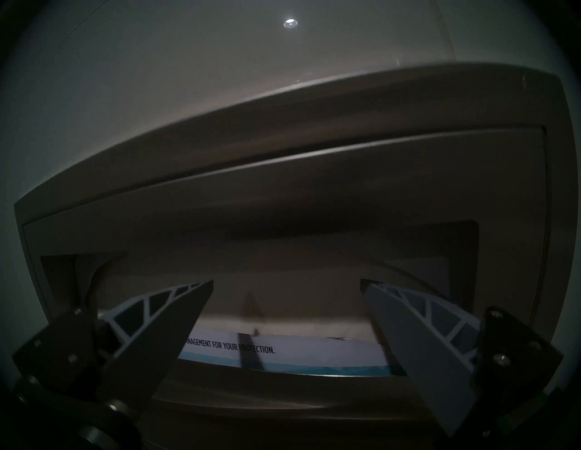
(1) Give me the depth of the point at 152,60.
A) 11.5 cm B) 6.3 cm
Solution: A)
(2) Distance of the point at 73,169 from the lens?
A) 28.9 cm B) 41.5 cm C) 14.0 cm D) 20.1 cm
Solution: C)
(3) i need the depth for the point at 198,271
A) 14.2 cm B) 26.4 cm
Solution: A)
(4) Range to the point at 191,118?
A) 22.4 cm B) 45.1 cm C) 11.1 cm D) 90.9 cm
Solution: C)
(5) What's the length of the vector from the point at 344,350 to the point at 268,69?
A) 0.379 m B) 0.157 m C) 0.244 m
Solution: B)
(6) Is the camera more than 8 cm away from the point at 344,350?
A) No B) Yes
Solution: B)
